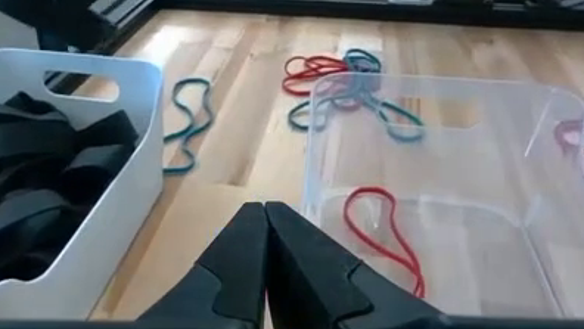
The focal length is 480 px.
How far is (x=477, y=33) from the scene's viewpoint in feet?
1.79

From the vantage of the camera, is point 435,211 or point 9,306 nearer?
point 9,306

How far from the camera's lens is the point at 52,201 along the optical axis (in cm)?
21.1

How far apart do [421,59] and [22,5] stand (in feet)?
1.22

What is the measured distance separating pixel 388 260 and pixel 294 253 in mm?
203

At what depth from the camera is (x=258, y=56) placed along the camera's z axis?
0.49 metres

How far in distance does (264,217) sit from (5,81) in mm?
281

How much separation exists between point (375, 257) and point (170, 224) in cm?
12.1

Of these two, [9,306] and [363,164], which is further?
[363,164]

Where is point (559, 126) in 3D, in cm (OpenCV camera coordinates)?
(14.2, -2.1, 27.7)

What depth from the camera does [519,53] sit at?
506 millimetres

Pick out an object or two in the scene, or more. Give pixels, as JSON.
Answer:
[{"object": "red band", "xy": [385, 227]}]

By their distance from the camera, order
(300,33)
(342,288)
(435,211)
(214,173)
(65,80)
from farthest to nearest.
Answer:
1. (300,33)
2. (65,80)
3. (214,173)
4. (435,211)
5. (342,288)

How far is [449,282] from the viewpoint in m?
0.27

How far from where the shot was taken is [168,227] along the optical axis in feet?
0.93

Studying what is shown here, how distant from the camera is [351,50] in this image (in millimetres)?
500

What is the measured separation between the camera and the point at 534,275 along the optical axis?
10.76 inches

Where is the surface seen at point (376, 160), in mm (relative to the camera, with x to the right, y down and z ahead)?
(58, -4, 350)
